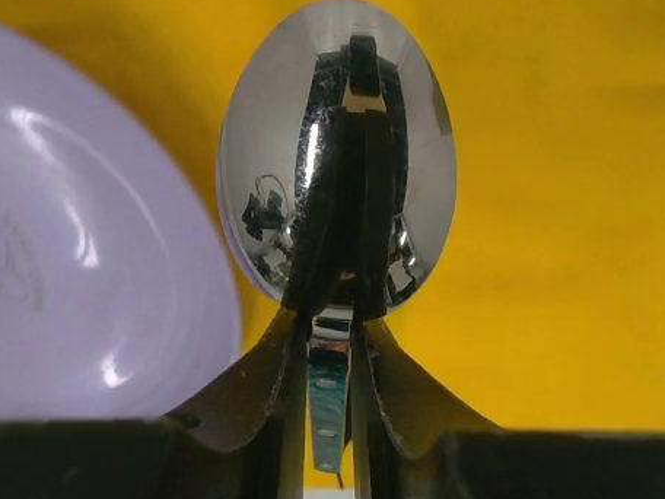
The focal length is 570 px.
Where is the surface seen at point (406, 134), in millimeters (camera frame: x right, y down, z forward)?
(16, -24, 119)

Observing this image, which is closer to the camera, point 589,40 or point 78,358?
point 589,40

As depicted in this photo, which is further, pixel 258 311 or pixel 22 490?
pixel 258 311

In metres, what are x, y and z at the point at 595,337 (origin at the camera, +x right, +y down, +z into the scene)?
(0.104, 0.035, 0.224)

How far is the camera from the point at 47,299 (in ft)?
0.708

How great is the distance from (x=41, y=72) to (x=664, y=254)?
214mm

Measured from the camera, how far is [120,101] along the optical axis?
0.581 ft

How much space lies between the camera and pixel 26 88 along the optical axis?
16.7cm

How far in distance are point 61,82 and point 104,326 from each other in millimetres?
98

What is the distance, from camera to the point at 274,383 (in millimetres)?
91

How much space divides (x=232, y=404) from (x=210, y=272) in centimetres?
12.7

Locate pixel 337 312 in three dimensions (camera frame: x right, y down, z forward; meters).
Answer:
(0.001, 0.014, 0.128)

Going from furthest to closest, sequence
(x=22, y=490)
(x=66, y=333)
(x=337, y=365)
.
(x=66, y=333)
(x=337, y=365)
(x=22, y=490)

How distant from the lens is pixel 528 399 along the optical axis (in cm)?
24.1

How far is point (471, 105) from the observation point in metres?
0.177

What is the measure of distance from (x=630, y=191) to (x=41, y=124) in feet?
0.635

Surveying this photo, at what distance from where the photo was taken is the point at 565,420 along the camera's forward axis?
9.74 inches

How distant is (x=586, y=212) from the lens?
0.195 meters

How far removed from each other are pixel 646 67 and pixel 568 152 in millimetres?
34

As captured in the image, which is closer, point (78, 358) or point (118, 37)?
point (118, 37)

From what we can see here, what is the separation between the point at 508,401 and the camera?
0.242m

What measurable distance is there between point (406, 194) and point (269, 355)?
0.045 metres

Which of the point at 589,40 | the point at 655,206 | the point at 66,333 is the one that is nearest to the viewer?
the point at 589,40
